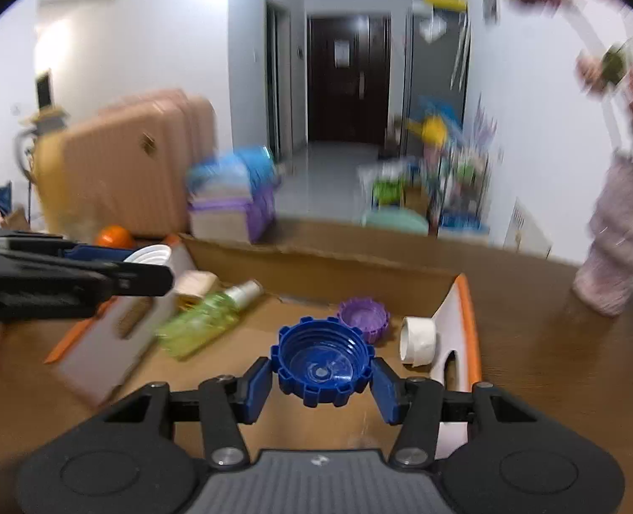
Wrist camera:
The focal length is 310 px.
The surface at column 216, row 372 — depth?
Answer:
272 mm from the camera.
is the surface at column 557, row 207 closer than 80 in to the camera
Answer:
yes
